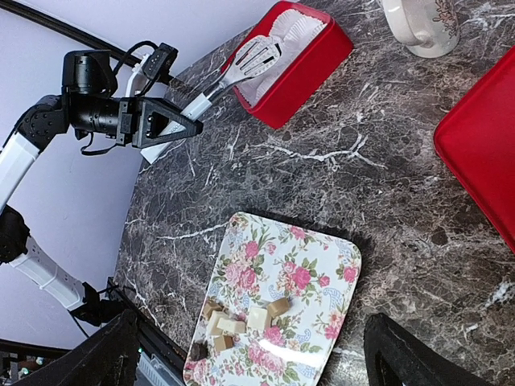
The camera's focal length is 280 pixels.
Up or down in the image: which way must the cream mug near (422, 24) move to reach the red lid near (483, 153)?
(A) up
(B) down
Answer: (B)
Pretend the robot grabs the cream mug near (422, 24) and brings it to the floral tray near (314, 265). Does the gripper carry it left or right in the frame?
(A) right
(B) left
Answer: (B)
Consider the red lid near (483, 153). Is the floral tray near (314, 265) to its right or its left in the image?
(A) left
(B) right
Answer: (A)
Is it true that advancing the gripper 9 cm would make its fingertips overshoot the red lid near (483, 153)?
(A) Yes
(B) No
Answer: (B)
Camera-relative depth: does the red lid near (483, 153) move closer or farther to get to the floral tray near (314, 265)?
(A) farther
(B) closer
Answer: (A)
